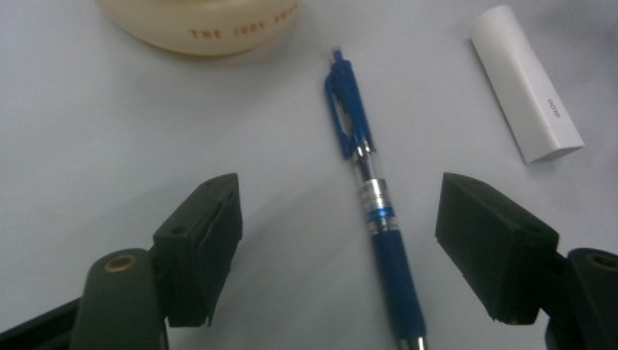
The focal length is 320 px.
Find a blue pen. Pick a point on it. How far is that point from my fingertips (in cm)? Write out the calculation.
Where the fingertips would meet: pixel (336, 196), depth ~ 11.4 cm
Blue pen: pixel (346, 108), depth ~ 14.8 cm
Ahead = object depth - fingertip depth = 14.8 - 11.4 = 3.4 cm
Right of the fingertips ~ 0.8 cm
Down from the fingertips ~ -3.9 cm
Distance = sqrt(ahead**2 + right**2 + down**2) = sqrt(3.4**2 + 0.8**2 + (-3.9)**2) = 5.2 cm
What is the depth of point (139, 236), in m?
0.11
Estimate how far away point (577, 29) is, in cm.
22.6
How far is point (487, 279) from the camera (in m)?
0.08
